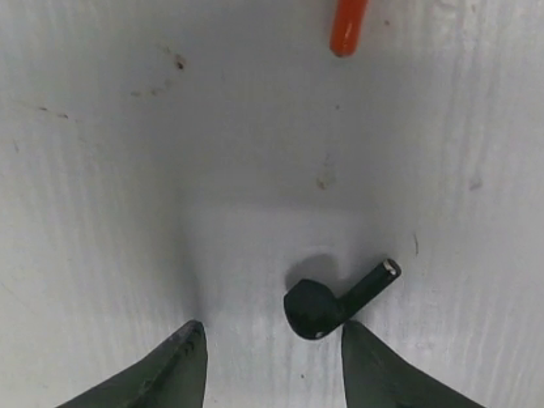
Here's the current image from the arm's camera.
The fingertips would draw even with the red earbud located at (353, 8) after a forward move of 0.7 in.
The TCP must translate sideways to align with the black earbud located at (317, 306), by 0.5 in right.
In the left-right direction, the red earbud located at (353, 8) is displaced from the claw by 0.6 in right.
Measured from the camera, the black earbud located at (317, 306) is 5.5 in away.
